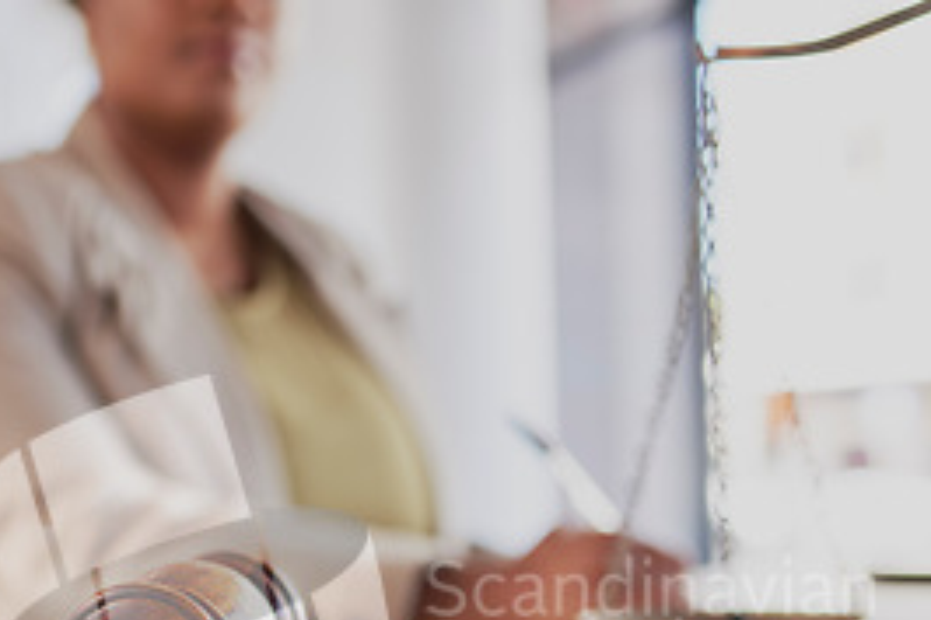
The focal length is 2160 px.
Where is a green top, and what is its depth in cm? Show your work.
Location: (327, 404)
Endpoints: (257, 260), (404, 530)
Apparent size = √((404 - 257)² + (530 - 260)²) = 307 px
Real size ≈ 19.8 cm
Depth = focal length × real size / apparent size = 2160 × 19.8 / 307 = 139.3 cm
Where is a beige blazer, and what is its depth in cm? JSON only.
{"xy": [61, 352], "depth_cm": 121.3}
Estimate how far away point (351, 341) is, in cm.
144.5
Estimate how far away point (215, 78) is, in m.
1.313
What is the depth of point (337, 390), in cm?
140.5
